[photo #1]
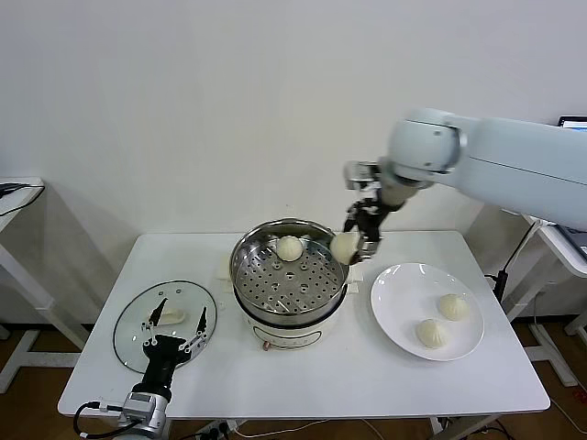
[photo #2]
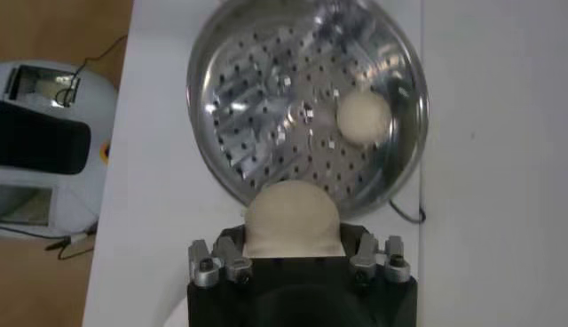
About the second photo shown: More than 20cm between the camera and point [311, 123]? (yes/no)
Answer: Yes.
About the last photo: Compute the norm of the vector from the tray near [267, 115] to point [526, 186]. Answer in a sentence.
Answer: It comes to 62.9cm.
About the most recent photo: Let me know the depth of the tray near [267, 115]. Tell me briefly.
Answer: Close to 40.3cm.
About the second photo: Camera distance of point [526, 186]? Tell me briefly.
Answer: Roughly 65.1cm.
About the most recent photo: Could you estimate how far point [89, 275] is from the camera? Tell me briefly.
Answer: About 107.8cm from the camera.
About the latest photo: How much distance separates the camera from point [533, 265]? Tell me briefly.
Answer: Approximately 62.6cm.
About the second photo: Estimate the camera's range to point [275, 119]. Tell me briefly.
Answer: Looks like 40.4cm.
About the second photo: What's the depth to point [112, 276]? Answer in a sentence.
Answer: Point [112, 276] sits about 47.1cm away.
